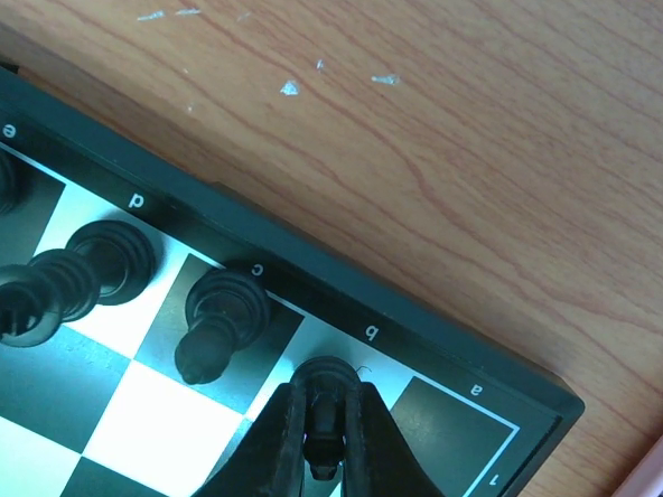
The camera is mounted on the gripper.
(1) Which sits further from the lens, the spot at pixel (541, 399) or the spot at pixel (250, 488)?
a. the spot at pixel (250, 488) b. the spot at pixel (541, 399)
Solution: b
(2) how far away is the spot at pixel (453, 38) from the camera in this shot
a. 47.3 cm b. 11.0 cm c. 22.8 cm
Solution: b
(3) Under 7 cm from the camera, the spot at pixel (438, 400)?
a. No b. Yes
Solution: a
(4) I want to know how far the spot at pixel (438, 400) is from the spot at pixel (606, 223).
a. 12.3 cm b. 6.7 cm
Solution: b
